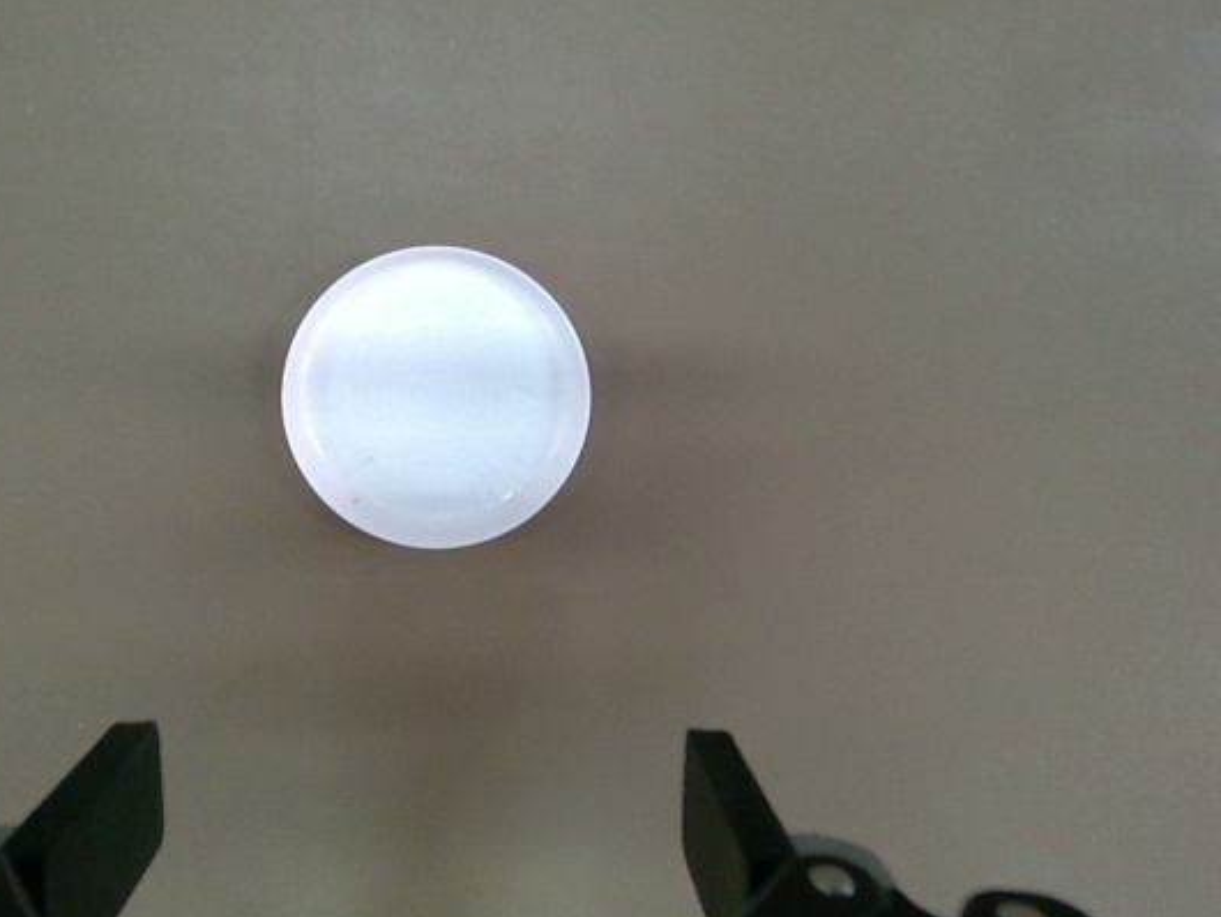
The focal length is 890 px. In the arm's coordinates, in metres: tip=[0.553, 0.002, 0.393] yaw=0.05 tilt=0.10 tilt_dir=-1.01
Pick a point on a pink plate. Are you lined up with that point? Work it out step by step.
Pink plate: at (436, 395)
Spot straight below the gripper: (433, 392)
Offset right in the picture ≈ 0.002 m
Offset up in the picture ≈ -0.002 m
Picture right, in the arm's axes = (cos(yaw), sin(yaw)) = (cos(0.05), sin(0.05)) = (0.999, 0.050)
Picture up, in the arm's axes = (-sin(yaw), cos(yaw)) = (-0.050, 0.999)
Move = offset right × picture right + offset up × picture up = 0.002 × (0.999, 0.050) + (-0.002) × (-0.050, 0.999) = (0.002, -0.002) m
New position = tip + move = (0.553, 0.002) + (0.002, -0.002) = (0.555, 0.000) m
Length of the move = √(0.002² + (-0.002)²) = 0.003 m
Lined up (within 0.02 m)? 0.003 < 0.02, so yes
